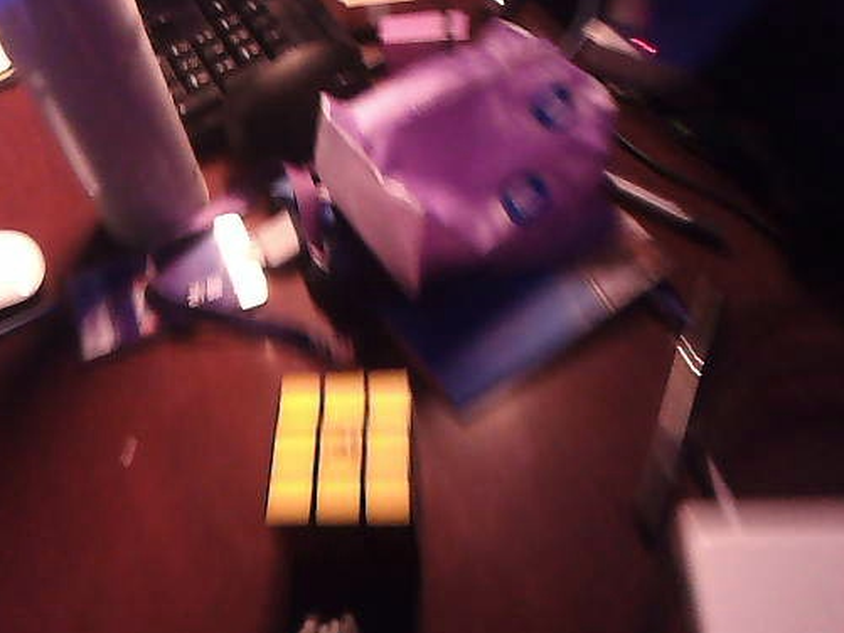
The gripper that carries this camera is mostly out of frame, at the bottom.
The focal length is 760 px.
The arm's lateral step to align the jaws with the mouse at (273,100) is 7.7 centimeters to the left.
Along where the gripper points, the separation between its tips and the mouse at (273,100) is 40.7 centimeters.
